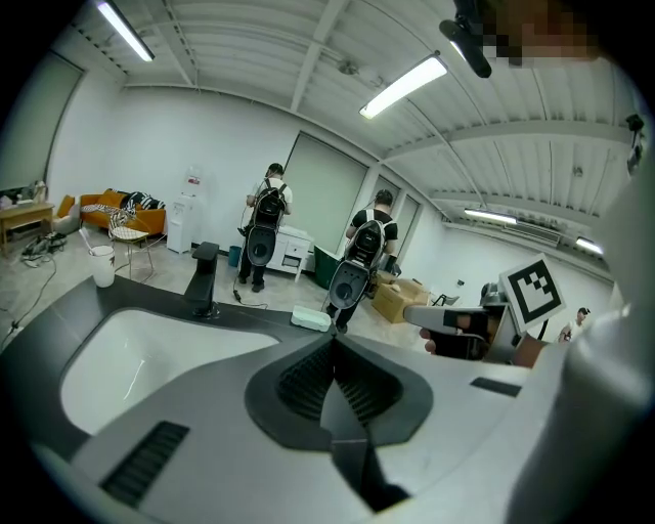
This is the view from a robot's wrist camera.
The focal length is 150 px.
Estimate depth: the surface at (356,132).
2.35 m
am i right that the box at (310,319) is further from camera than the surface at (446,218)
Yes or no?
no
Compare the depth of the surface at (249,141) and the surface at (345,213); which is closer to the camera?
the surface at (249,141)
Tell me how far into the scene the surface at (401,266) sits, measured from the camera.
3.98 m
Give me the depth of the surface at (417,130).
1.72 m
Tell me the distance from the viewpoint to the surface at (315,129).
2.34 m
